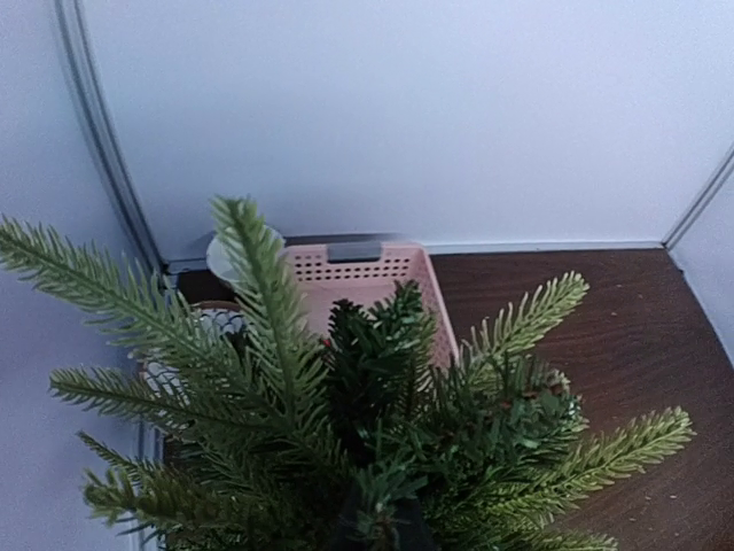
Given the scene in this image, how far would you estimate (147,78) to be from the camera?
36.0 centimetres

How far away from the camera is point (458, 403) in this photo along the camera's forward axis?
0.113 metres

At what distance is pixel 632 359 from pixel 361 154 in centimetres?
58.6

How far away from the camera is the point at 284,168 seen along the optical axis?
517 millimetres

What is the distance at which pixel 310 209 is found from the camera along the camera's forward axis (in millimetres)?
588

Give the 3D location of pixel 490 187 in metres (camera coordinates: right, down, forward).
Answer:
(0.190, -0.167, 0.614)

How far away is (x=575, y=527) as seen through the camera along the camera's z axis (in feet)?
1.347

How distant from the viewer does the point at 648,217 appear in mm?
748

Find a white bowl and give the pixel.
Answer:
(231, 254)

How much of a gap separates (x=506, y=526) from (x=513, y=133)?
550 mm

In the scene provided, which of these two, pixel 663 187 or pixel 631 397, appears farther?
pixel 663 187

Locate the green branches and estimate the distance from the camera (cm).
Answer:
(379, 402), 12.4 cm

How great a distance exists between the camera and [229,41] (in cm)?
35.6

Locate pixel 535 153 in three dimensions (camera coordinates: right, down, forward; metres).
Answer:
(0.256, -0.217, 0.565)

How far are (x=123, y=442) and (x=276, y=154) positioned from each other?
437mm

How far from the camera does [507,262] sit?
0.691 m

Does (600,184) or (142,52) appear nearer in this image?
(142,52)

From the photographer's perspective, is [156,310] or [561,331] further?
[561,331]

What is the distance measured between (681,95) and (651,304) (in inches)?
16.94
